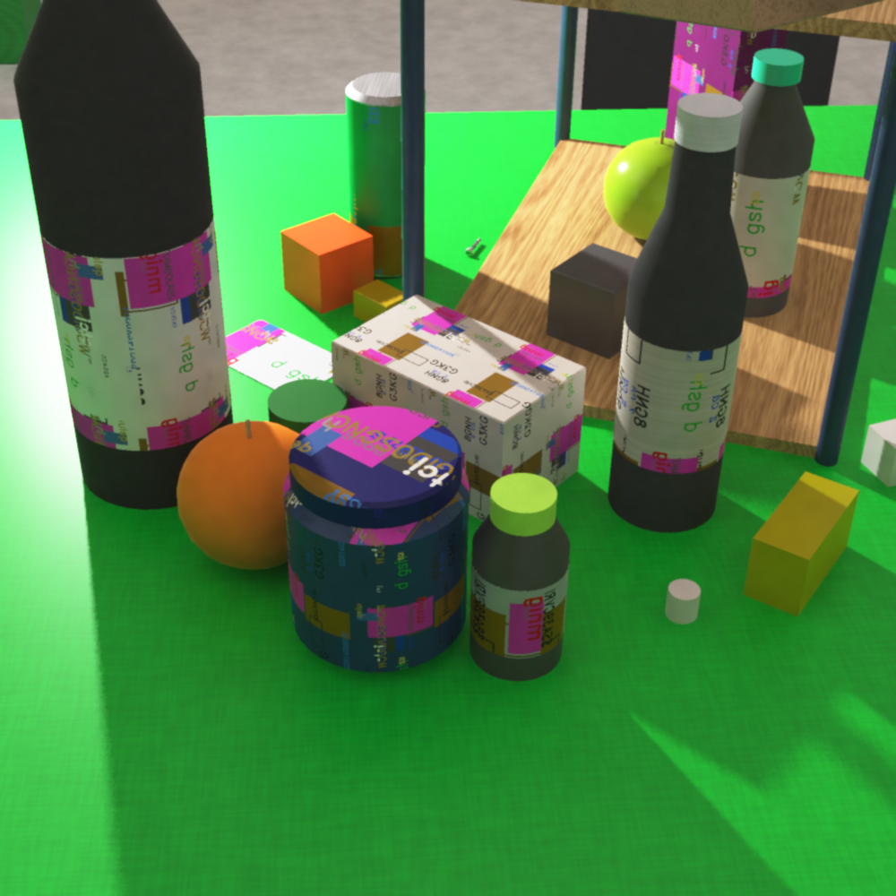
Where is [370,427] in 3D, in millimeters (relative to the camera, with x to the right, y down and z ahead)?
(-36, -9, 662)

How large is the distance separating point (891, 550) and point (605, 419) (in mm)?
188

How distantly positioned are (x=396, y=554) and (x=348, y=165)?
16.30 inches

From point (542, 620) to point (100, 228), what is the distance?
28.2 centimetres

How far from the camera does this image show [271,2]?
12.555 ft

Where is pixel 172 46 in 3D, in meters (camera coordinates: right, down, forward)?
(-0.129, -0.189, 0.662)

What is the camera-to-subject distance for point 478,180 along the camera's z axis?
113.1cm

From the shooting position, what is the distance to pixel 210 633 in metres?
0.696

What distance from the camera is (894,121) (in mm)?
695

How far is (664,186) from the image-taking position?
981 millimetres

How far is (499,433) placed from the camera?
730 millimetres

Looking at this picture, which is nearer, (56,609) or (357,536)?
(357,536)

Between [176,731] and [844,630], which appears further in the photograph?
[844,630]

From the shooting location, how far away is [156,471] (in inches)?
30.04

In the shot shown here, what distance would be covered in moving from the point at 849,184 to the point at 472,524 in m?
0.523

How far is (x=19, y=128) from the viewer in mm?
1207

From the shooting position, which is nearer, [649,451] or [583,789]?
[583,789]
